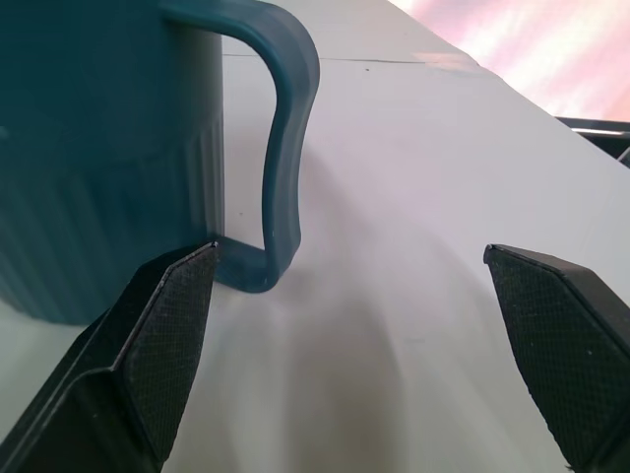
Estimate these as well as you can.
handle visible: yep
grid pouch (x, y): grid pouch not visible
